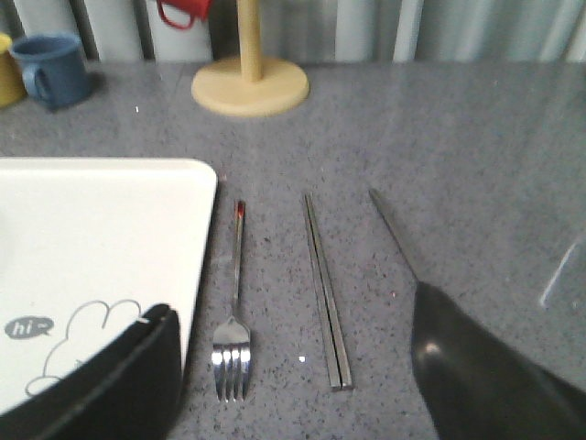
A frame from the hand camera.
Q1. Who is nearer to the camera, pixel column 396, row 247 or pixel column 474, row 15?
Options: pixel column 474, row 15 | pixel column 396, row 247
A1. pixel column 396, row 247

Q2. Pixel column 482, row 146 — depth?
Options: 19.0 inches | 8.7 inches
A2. 19.0 inches

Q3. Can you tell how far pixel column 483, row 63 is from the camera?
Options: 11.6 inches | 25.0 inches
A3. 25.0 inches

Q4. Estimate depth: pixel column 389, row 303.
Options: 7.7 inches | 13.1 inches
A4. 13.1 inches

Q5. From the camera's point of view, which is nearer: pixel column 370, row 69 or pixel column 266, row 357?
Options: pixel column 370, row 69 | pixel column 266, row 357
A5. pixel column 266, row 357

